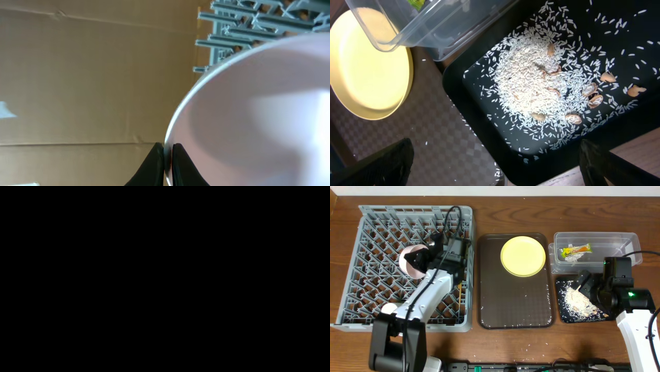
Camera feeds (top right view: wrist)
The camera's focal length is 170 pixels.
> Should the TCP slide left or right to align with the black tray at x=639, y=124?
Hmm, right.
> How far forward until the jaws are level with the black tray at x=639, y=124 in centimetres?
Roughly 8 cm.
